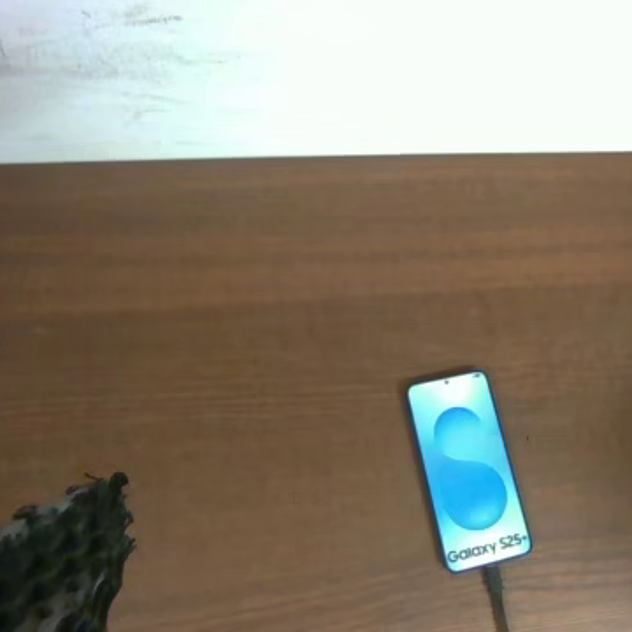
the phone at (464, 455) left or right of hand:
right
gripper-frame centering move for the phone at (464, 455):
0.054 m right, 0.249 m down
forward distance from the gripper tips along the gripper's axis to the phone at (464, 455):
0.316 m
